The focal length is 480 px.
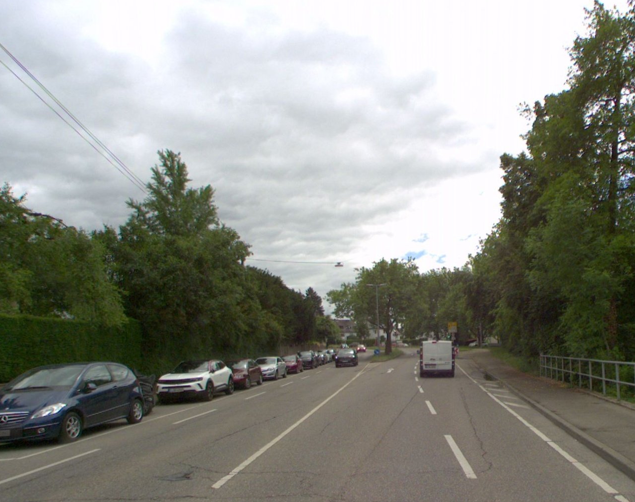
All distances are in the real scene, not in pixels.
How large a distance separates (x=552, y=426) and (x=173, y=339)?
19.4m

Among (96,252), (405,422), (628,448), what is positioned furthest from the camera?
(96,252)

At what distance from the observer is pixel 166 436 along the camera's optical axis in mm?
9665

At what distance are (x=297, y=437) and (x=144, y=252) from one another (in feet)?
51.4

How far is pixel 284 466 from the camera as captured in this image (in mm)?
6307

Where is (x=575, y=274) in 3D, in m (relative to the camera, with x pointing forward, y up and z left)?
(13.05, -0.57, -7.48)

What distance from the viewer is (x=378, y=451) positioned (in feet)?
22.7

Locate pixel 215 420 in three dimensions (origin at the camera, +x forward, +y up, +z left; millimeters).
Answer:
(11590, -3970, 2378)

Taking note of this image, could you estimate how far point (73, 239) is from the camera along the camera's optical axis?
19.1 meters

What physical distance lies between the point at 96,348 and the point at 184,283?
183 inches

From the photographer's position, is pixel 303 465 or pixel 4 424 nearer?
pixel 303 465

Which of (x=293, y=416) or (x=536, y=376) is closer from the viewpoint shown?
(x=293, y=416)

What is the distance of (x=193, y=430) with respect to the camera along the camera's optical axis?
10282 millimetres

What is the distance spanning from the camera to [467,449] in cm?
675

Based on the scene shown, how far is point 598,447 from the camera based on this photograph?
6.04m

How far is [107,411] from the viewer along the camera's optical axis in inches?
448

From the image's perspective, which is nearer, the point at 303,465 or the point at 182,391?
the point at 303,465

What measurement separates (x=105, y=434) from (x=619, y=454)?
10.2 meters

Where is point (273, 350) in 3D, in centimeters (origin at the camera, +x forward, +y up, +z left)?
(4371, -870, 377)

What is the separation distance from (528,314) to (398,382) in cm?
767

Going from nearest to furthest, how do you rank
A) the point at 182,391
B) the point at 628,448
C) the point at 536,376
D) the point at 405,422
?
the point at 628,448 < the point at 405,422 < the point at 182,391 < the point at 536,376

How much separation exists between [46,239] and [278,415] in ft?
37.7

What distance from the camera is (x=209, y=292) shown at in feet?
82.4
